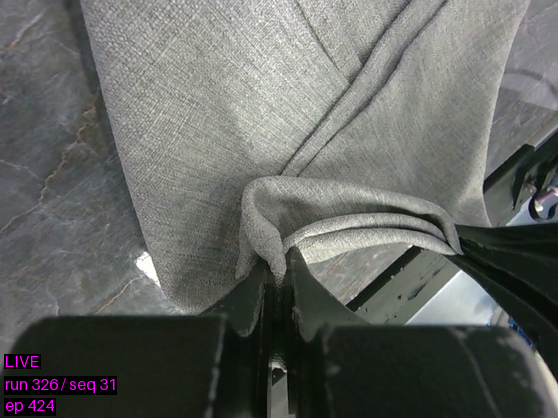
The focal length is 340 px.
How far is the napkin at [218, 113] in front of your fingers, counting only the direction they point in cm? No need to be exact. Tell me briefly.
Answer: About 3cm along the axis.
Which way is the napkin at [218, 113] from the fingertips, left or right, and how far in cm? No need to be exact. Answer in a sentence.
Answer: I'd say 2cm to the left.
